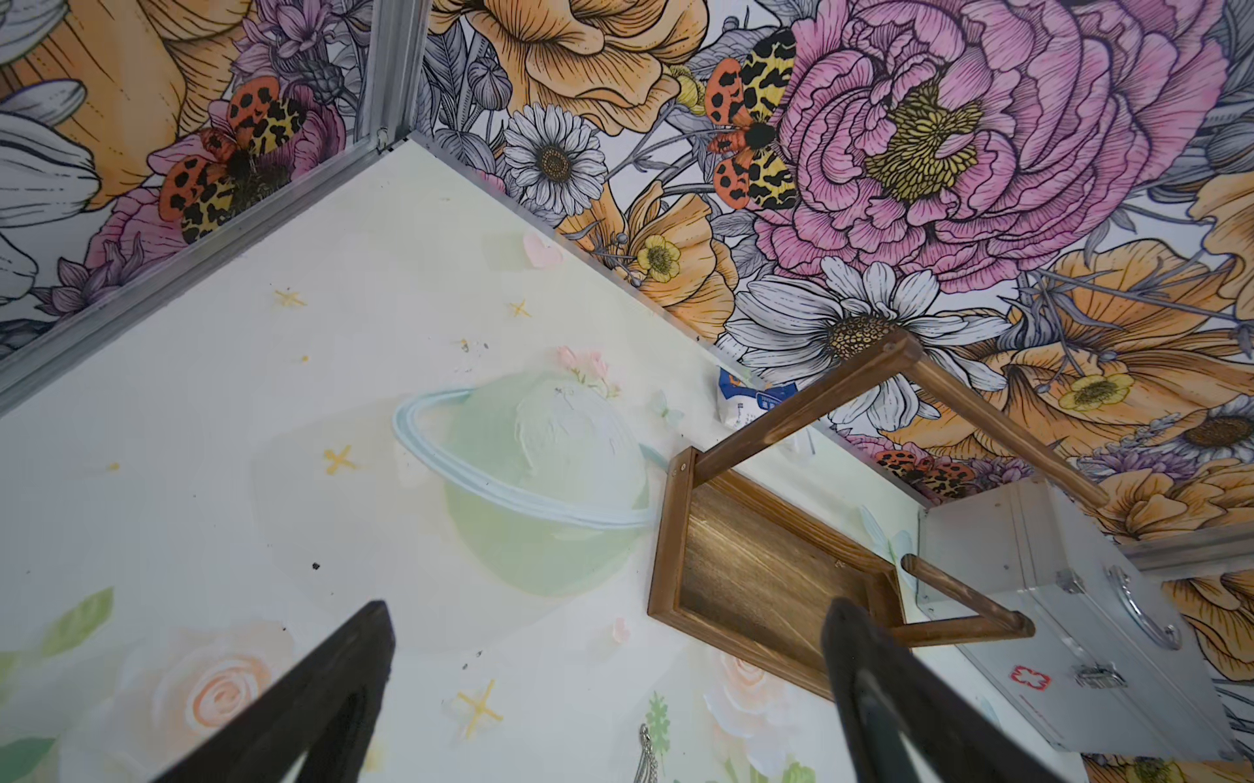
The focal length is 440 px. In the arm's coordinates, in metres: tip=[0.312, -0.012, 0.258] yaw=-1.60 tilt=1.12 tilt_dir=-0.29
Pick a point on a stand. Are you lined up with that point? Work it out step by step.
Stand: at (747, 562)
Spot straight below the gripper: (423, 669)
Gap right in the picture ≈ 0.296 m
Gap up in the picture ≈ 0.092 m
Picture right, in the arm's axes = (cos(yaw), sin(yaw)) = (cos(-1.60), sin(-1.60)) = (-0.029, -1.000)
Picture up, in the arm's axes = (-sin(yaw), cos(yaw)) = (1.000, -0.029)
Move = gap right × picture right + gap up × picture up = 0.296 × (-0.029, -1.000) + 0.092 × (1.000, -0.029) = (0.083, -0.299) m
Target = tip + move = (0.312, -0.012) + (0.083, -0.299) = (0.395, -0.311) m
Length of the move = √(0.083² + (-0.299)²) = 0.310 m
Lined up (within 0.02 m)? 0.310 ≥ 0.02, so no
